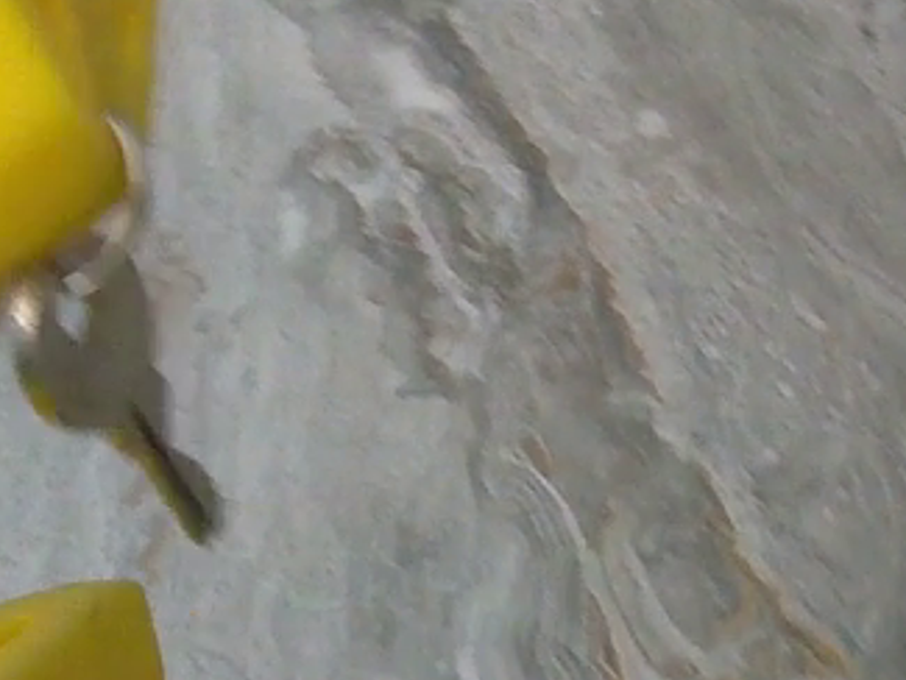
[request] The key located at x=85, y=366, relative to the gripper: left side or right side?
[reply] Left!
